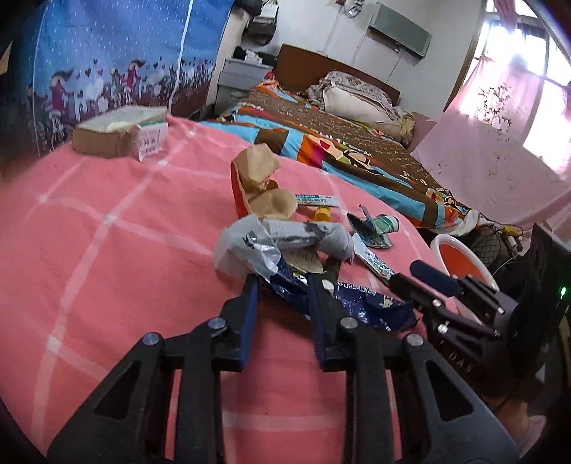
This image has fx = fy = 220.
Pick the farther one: the spot at pixel <346, 123> or the spot at pixel <291, 141>.
=> spot at pixel <346, 123>
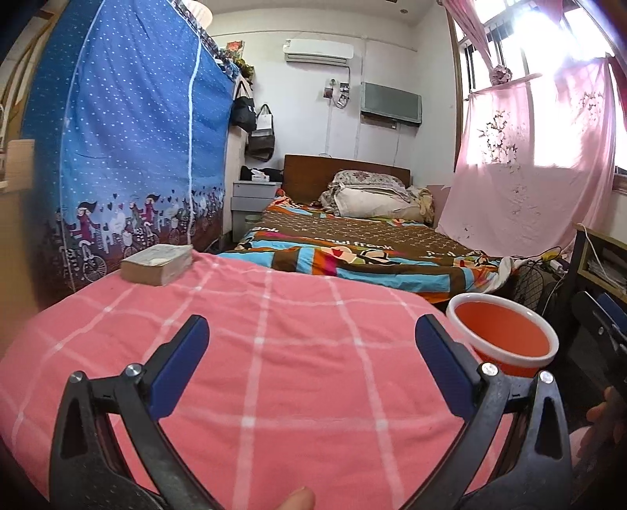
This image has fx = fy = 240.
Pick the farther one: the spot at pixel <314, 168> or the spot at pixel <366, 270>.
=> spot at pixel <314, 168>
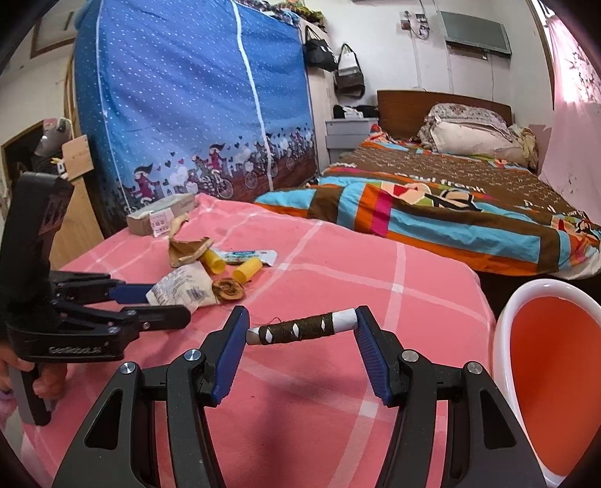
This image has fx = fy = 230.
Pick the farther one: the spot at pixel <152, 217> or the spot at pixel <254, 148>.
=> spot at pixel <254, 148>
